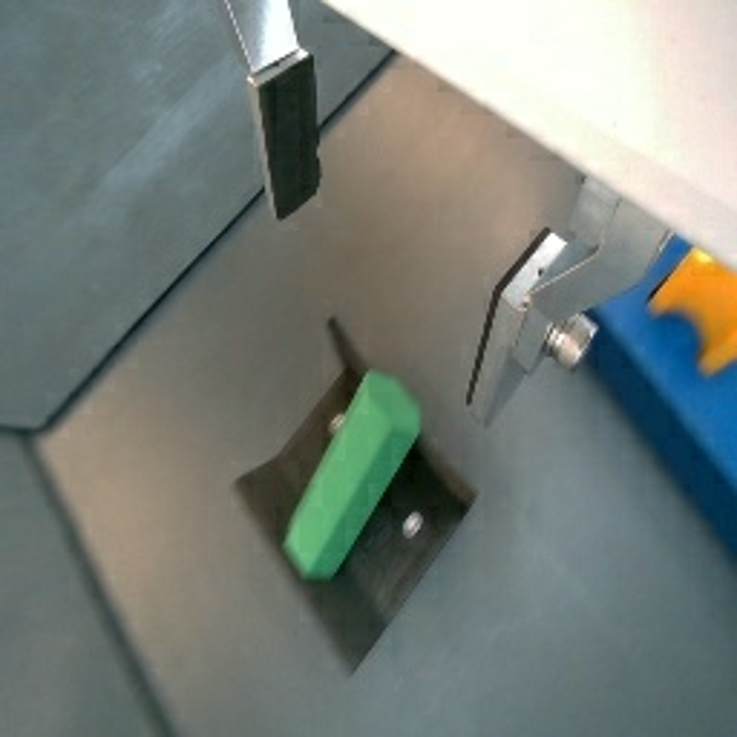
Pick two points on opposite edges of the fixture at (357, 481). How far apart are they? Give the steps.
Real size ~ 4.1 cm
Endpoints: (320, 462), (384, 496)
Size in pixels = sqrt((384 - 320)**2 + (496 - 462)**2) = 72 px
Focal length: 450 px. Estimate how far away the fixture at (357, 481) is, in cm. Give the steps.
Depth = focal length * real size / size in pixels = 450 * 4.1 / 72 = 25.6 cm
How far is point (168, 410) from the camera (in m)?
0.365
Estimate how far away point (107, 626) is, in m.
0.323
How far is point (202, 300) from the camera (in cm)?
38.7
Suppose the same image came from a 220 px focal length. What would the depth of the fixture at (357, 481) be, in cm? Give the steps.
Depth = focal length * real size / size in pixels = 220 * 4.1 / 72 = 12.5 cm
